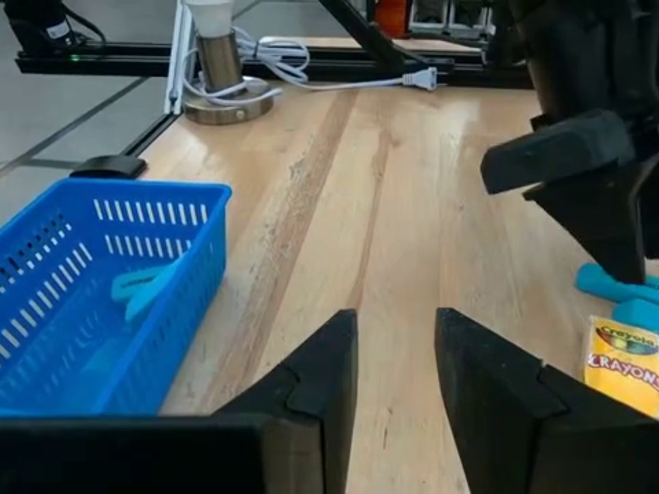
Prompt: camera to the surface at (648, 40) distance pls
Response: around 18.0 cm

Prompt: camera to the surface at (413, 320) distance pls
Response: around 26.3 cm

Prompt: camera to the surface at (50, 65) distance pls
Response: around 63.2 cm

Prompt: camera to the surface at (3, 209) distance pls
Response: around 190.1 cm

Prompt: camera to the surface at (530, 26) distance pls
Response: around 20.4 cm

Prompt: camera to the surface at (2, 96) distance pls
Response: around 292.8 cm

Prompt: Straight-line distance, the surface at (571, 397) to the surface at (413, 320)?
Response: around 20.4 cm

